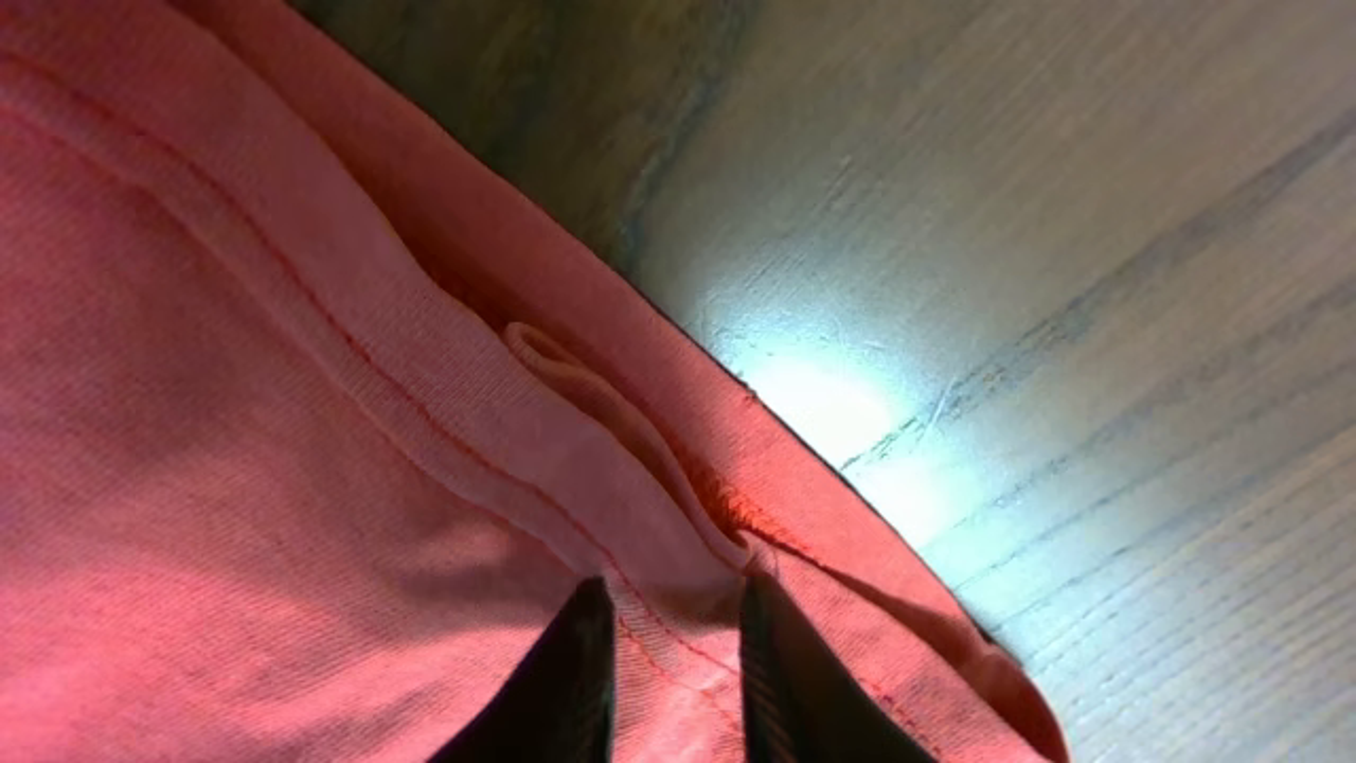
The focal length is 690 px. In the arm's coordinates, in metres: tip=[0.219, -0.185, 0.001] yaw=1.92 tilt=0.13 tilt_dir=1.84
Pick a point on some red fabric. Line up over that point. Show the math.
Red fabric: at (335, 458)
Spot straight below the gripper: (665, 598)
Offset right in the picture: about -0.042 m
Offset up in the picture: about 0.024 m
Picture right, in the arm's axes = (cos(yaw), sin(yaw)) = (cos(1.92), sin(1.92)) = (-0.342, 0.940)
Picture up, in the arm's axes = (-sin(yaw), cos(yaw)) = (-0.940, -0.342)
Move = offset right * picture right + offset up * picture up = -0.042 * (-0.342, 0.940) + 0.024 * (-0.940, -0.342) = (-0.008, -0.048) m
Goal = tip + move = (0.219, -0.185) + (-0.008, -0.048) = (0.211, -0.233) m
Length of the move = sqrt((-0.008)^2 + (-0.048)^2) = 0.049 m
Lined up already (within 0.02 m)? 0.049 >= 0.02, so no
